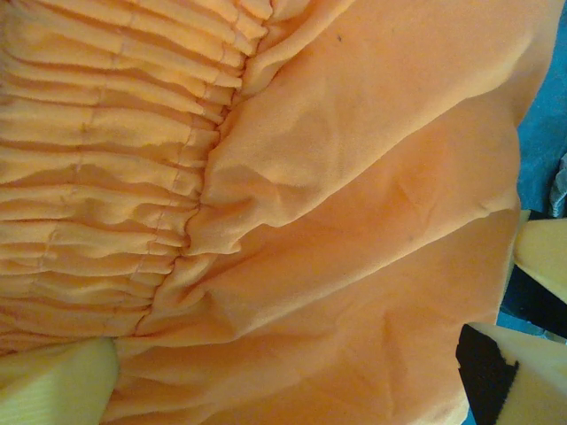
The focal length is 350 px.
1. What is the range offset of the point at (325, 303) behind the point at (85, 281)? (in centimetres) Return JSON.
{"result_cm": 4.9}
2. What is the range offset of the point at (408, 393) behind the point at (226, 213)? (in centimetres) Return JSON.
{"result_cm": 4.4}
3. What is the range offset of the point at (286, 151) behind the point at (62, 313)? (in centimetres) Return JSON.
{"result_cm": 2.1}
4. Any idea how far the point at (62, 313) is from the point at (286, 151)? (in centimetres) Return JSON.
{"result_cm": 6.4}
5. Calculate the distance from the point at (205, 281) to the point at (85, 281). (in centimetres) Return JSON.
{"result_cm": 3.2}
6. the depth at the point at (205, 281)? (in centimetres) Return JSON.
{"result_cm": 9.6}
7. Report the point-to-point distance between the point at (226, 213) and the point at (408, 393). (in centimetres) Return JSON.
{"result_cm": 10.5}
